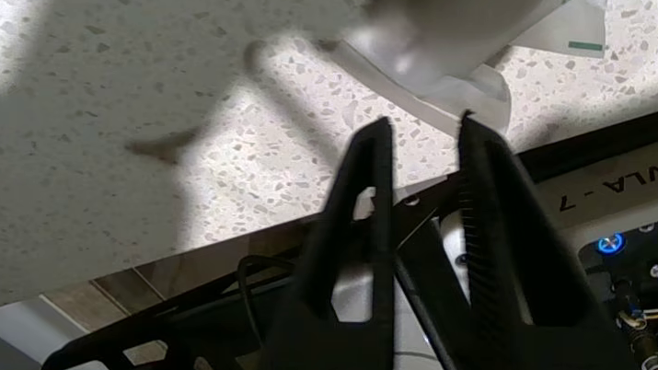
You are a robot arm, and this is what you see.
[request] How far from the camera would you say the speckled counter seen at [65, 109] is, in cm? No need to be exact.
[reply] 23 cm
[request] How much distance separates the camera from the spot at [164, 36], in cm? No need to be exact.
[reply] 21 cm
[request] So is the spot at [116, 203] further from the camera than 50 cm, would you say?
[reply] No
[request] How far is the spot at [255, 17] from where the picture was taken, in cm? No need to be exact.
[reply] 20 cm
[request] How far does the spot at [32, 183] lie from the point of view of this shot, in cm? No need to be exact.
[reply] 25 cm
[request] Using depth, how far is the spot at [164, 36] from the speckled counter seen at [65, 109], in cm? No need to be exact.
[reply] 5 cm
